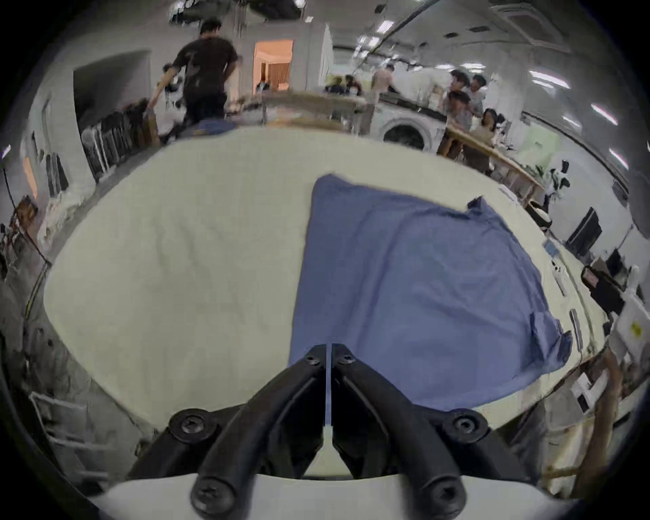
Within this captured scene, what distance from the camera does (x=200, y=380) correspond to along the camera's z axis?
0.149 meters

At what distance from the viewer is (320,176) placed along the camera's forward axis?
0.437 metres

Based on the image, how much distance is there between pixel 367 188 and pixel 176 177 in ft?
1.613

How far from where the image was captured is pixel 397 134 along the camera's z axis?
3.933 ft

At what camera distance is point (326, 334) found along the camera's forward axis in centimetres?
20.8

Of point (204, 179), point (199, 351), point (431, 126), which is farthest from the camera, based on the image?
point (431, 126)

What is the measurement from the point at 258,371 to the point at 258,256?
0.496ft

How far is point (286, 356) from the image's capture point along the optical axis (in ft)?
0.610

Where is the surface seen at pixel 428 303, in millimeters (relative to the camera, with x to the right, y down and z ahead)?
(147, 61, 246)

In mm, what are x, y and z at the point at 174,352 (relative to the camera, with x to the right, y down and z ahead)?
(-172, 105, 159)

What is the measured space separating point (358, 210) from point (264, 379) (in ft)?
1.023

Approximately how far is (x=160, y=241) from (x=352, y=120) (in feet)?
5.509

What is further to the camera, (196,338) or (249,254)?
(249,254)

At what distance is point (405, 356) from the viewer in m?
0.199

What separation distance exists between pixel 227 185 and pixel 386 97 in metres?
1.303

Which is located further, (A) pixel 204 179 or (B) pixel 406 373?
(A) pixel 204 179

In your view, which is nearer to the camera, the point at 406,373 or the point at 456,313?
the point at 406,373

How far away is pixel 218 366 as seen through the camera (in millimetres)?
164

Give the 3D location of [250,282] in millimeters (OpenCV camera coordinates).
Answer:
(-95, 28, 233)

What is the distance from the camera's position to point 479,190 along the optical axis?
631 mm

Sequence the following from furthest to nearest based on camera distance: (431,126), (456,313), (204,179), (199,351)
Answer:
1. (431,126)
2. (204,179)
3. (456,313)
4. (199,351)

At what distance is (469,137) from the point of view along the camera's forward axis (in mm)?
1078

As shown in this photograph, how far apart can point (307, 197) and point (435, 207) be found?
29.4 centimetres
